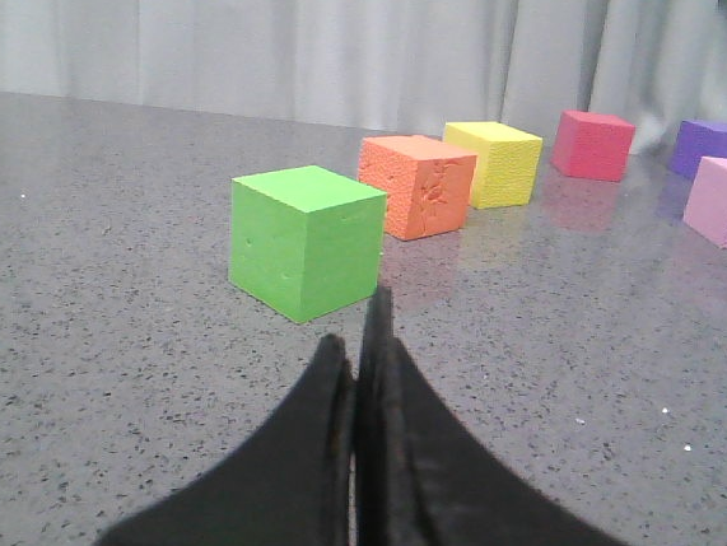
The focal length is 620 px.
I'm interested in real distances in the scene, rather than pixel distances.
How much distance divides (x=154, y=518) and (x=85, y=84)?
783 millimetres

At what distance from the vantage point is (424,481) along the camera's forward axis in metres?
0.07

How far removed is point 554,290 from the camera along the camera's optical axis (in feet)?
1.28

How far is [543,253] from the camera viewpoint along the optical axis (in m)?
0.45

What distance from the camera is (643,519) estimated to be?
0.744 ft

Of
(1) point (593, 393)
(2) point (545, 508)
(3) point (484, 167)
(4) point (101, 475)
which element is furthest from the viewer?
(3) point (484, 167)

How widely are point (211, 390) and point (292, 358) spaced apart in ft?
0.14

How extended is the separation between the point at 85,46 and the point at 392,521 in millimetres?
781

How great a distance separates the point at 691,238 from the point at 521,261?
0.604 feet

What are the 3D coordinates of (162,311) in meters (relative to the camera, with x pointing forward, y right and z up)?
(0.319, -0.102, -0.019)

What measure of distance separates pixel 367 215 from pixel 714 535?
0.20 meters

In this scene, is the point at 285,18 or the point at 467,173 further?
the point at 285,18

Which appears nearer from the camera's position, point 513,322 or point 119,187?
point 513,322

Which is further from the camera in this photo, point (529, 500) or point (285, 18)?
point (285, 18)

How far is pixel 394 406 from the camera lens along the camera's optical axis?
9.1 centimetres

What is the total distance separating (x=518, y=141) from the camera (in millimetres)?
515

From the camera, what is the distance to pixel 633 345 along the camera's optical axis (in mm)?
339

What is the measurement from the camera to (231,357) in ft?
0.95

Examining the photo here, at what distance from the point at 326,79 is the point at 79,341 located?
539mm

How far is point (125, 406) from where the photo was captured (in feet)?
0.82

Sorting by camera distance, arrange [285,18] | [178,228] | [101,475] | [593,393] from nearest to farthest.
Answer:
[101,475] < [593,393] < [178,228] < [285,18]

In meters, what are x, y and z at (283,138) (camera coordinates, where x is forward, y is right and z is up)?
(0.678, -0.088, 0.148)

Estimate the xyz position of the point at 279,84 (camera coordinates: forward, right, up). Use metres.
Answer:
(0.749, -0.102, 0.229)
